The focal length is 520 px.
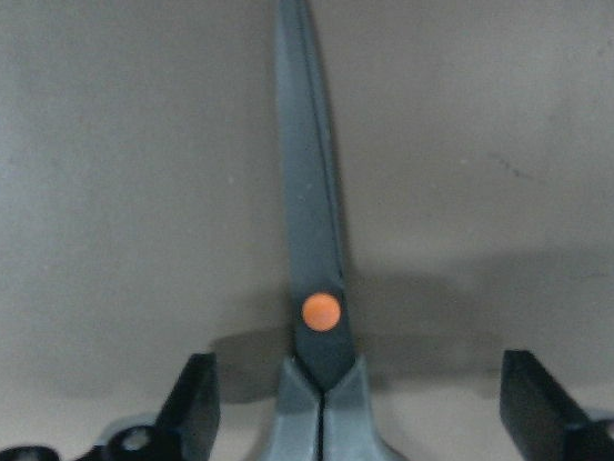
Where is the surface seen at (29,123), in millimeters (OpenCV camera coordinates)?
(-67, -26, 127)

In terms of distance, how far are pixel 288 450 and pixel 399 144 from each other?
3.43 inches

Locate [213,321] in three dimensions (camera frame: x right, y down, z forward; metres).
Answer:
(-0.025, 0.025, 0.141)

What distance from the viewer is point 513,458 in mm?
153

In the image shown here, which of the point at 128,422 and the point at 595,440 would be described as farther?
the point at 128,422

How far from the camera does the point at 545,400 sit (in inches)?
4.50

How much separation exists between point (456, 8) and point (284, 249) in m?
0.07

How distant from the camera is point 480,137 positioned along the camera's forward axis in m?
0.13

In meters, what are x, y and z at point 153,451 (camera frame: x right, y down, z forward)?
(-0.028, 0.041, 0.096)

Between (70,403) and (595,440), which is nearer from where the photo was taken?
(595,440)

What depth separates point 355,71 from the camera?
0.407ft

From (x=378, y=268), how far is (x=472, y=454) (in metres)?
0.07

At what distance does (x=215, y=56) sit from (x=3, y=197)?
64mm

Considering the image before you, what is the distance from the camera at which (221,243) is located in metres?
0.14

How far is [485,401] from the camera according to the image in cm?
14.8

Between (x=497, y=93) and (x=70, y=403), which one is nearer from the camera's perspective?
(x=497, y=93)

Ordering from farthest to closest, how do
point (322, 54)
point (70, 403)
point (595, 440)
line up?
point (70, 403) → point (322, 54) → point (595, 440)

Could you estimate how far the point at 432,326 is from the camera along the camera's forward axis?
142 millimetres

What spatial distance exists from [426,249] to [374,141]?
32 millimetres

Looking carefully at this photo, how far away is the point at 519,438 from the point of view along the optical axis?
0.13m

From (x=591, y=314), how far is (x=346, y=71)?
94 mm

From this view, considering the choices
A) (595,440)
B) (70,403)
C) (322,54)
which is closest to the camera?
(595,440)

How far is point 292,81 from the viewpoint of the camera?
0.12 m
